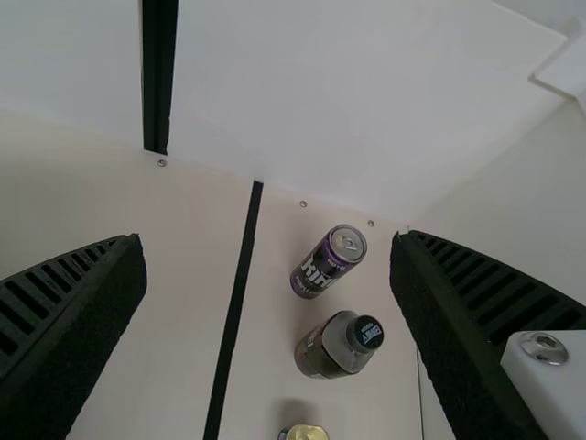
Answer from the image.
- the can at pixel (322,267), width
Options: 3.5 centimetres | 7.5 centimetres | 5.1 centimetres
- 5.1 centimetres
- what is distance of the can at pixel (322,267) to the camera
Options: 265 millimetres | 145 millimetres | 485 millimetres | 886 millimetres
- 485 millimetres
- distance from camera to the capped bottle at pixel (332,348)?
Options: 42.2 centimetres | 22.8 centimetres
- 42.2 centimetres
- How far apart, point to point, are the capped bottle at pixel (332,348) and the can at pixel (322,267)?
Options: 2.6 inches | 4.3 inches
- 4.3 inches
